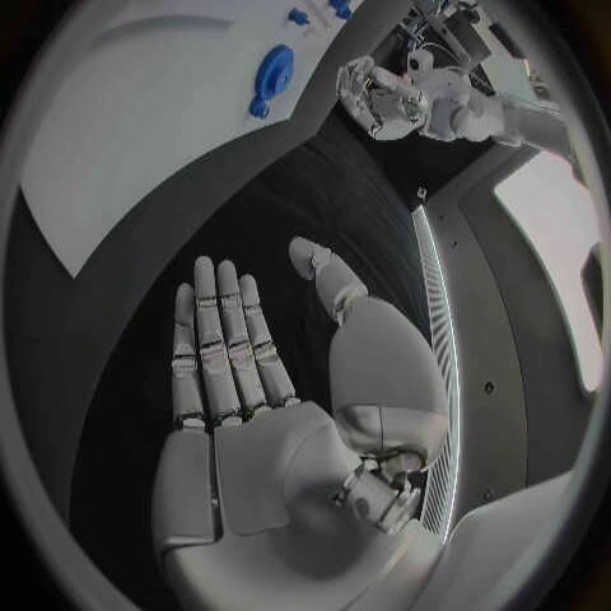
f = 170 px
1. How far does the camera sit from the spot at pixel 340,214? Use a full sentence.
Measured from the camera, the spot at pixel 340,214 is 1.043 m away.
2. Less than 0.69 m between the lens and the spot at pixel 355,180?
No
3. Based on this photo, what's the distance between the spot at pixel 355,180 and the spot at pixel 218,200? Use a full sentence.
In the real scene, the spot at pixel 355,180 and the spot at pixel 218,200 are separated by 1.529 m, point to point.
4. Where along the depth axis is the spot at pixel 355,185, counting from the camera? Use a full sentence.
The distance from the camera to the spot at pixel 355,185 is 1.354 m.
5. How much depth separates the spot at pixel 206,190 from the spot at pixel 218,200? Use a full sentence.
The offset in depth of the spot at pixel 218,200 relative to the spot at pixel 206,190 is 0.058 m.
